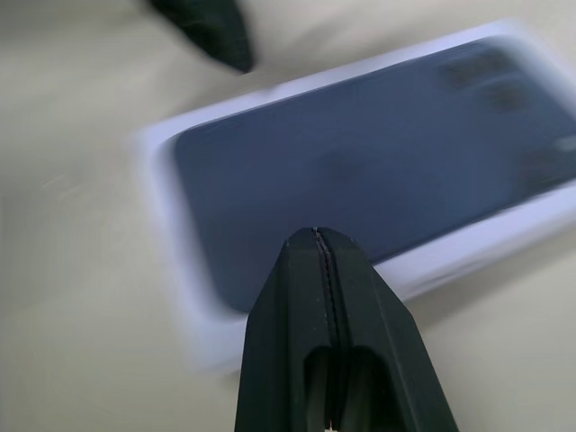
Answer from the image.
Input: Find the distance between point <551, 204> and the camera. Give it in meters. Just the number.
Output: 0.116
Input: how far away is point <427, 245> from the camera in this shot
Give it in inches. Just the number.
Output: 4.3
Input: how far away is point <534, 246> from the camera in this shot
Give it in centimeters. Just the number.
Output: 11.5
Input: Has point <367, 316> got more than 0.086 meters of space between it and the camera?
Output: No
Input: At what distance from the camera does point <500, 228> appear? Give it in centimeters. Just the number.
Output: 11.4
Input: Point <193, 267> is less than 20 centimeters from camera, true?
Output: Yes
